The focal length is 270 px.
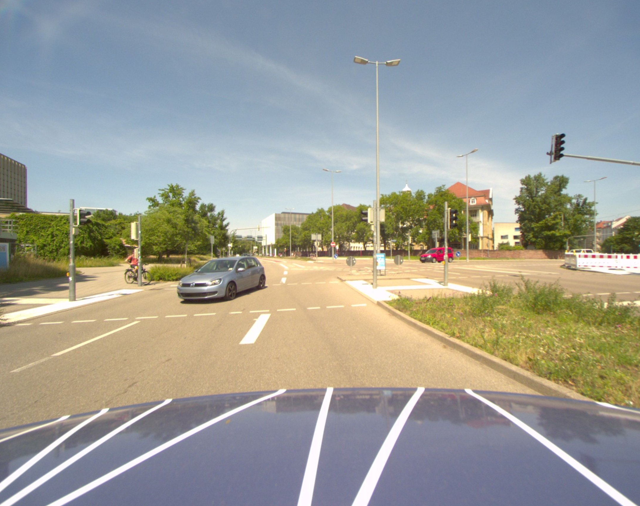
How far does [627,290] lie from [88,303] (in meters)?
19.9

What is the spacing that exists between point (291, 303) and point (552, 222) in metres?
76.9

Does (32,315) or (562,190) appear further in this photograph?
(562,190)

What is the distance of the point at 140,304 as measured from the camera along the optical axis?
9768mm

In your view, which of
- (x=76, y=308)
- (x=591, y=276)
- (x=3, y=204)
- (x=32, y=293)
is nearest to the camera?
(x=76, y=308)

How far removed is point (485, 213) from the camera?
75515 millimetres

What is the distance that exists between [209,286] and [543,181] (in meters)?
90.8

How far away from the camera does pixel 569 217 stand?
61.9 metres

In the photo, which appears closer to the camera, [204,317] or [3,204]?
[204,317]

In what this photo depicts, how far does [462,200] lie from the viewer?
217 ft

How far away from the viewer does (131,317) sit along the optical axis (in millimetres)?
7793

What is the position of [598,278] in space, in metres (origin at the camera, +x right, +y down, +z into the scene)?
(14.95, 1.37, 13.78)

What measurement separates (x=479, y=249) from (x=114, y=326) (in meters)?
86.7

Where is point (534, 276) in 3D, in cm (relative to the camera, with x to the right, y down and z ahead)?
(1206, 134, 1457)

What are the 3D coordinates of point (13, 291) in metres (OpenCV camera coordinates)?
(-12.81, 1.63, 11.83)

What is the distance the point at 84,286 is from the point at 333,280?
12.7 m

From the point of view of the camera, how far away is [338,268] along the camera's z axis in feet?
86.7

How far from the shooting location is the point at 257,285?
11352 millimetres

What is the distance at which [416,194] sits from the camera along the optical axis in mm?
72877

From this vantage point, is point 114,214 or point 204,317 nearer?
point 204,317

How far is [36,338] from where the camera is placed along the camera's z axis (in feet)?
19.8

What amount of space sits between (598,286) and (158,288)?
20120 mm

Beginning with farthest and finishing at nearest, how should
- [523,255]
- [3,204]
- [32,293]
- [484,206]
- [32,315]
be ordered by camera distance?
[484,206]
[523,255]
[3,204]
[32,293]
[32,315]
